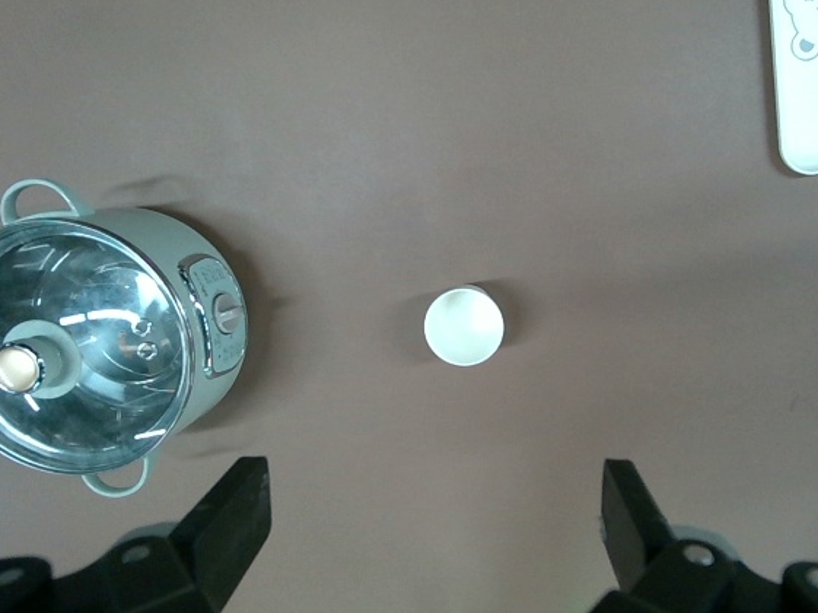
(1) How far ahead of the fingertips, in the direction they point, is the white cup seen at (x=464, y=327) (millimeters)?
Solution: 398
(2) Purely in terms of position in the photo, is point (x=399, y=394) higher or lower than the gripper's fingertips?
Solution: higher
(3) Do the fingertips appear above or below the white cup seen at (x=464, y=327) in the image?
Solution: below
